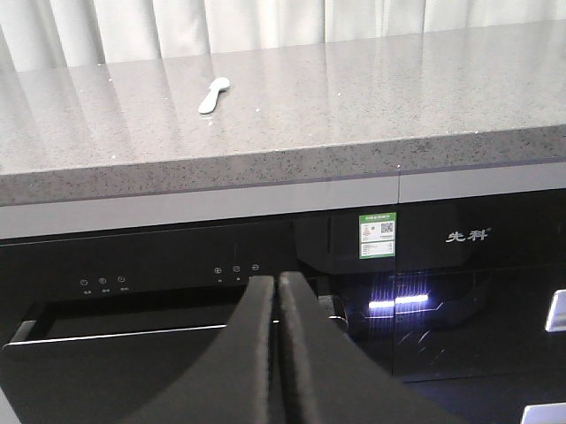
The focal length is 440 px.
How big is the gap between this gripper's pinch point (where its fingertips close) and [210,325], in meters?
0.493

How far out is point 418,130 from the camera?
490mm

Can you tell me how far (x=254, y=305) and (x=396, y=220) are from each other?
1.531 ft

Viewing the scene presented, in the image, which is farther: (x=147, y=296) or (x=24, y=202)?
(x=147, y=296)

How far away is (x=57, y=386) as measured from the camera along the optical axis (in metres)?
0.652

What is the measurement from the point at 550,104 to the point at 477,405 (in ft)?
1.567

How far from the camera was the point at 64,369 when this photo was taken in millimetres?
636

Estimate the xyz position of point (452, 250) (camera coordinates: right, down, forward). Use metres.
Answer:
(0.229, 0.072, 0.559)

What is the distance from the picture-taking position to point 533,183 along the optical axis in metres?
0.512

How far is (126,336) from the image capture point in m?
0.594

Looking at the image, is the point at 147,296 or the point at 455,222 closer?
the point at 455,222

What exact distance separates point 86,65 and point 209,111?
60.1cm

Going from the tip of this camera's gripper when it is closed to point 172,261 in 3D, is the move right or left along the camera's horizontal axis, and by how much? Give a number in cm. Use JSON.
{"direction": "left", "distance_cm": 12.7}

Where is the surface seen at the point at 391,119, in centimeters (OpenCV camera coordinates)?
(14.4, -8.9, 52.9)

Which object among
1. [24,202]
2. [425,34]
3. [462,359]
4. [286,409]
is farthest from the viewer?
[425,34]

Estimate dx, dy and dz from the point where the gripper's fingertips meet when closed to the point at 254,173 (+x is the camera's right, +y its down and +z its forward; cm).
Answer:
(-2.0, -5.2, 37.5)

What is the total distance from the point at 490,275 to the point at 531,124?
0.210 m

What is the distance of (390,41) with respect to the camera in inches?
38.15

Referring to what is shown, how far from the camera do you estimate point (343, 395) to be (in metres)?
0.066

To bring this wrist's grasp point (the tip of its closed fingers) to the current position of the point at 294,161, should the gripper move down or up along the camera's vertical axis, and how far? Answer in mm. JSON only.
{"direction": "up", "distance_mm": 66}

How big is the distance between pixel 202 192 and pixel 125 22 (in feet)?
2.299

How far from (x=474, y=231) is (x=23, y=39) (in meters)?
1.077

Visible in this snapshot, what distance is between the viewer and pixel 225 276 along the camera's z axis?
57.5 cm

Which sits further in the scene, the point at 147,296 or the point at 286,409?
the point at 147,296

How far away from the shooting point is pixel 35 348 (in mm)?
592

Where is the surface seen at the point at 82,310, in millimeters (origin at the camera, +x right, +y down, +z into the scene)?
(-253, 158, 595)

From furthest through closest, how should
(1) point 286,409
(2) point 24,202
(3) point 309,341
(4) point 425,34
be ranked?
(4) point 425,34, (2) point 24,202, (1) point 286,409, (3) point 309,341
